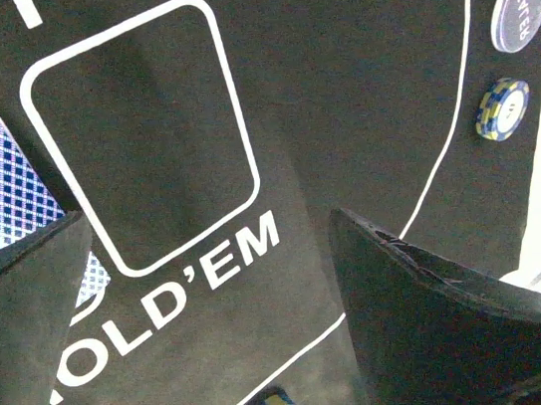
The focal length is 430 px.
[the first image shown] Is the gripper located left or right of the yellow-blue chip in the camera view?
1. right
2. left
2.
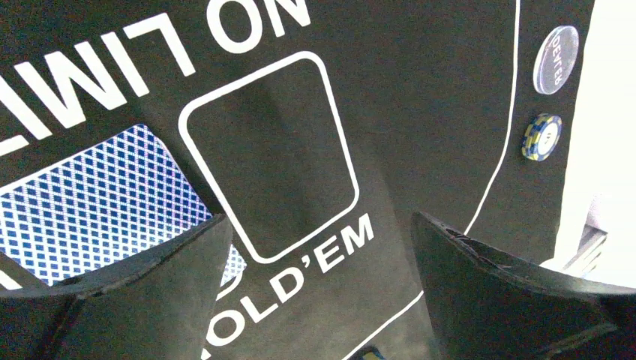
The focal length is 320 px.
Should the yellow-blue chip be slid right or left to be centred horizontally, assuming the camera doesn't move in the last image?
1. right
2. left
2.
